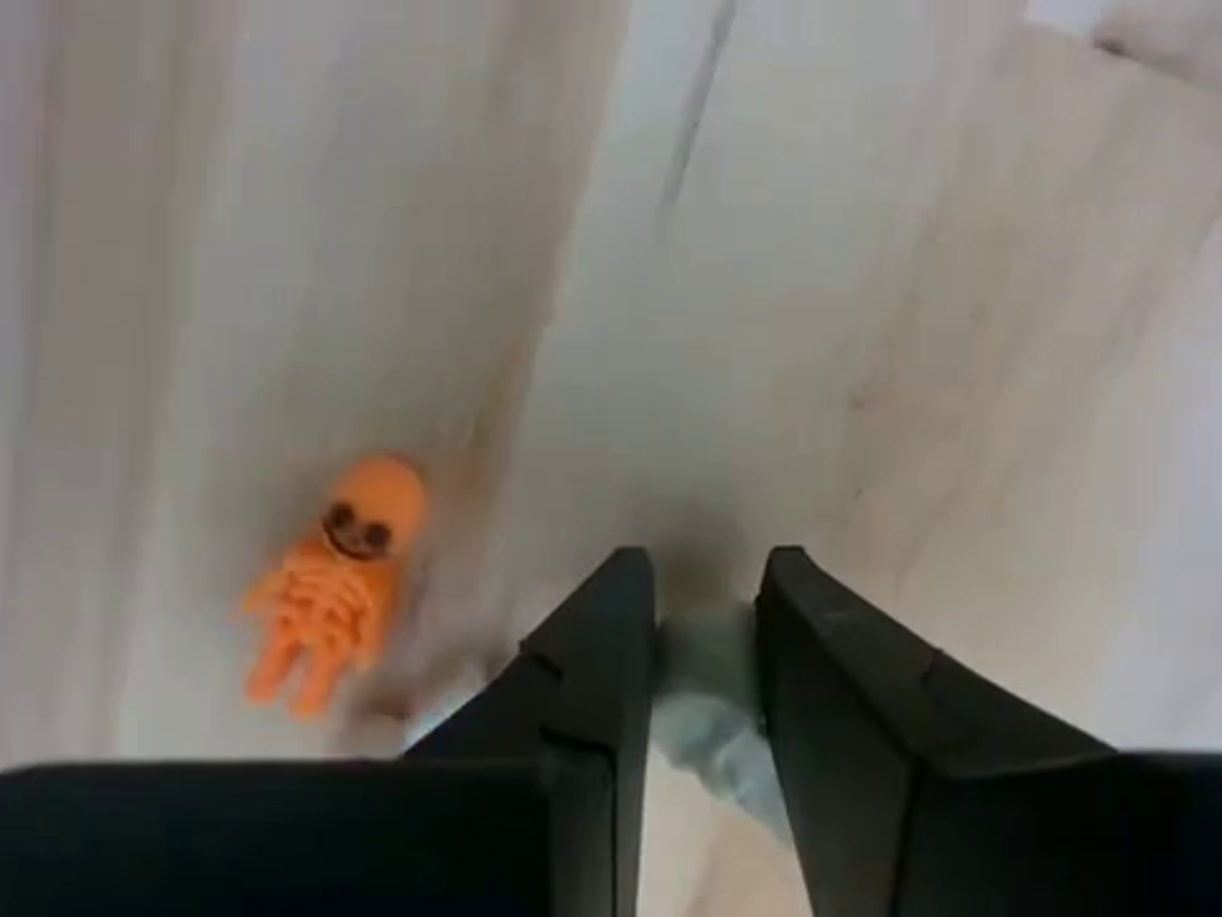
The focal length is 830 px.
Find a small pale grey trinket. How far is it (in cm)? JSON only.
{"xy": [703, 696], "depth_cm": 10.4}
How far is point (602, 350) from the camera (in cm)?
10.7
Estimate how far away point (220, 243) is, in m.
0.101
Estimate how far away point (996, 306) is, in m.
0.108
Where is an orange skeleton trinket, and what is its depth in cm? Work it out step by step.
Position in the image: (332, 607)
Endpoints: (254, 699), (427, 481)
Apparent size = sqrt((427 - 254)^2 + (699 - 481)^2) = 278 px
Physical size ≈ 3.7 cm
Depth = focal length * physical size / apparent size = 830 * 3.7 / 278 = 11.0 cm
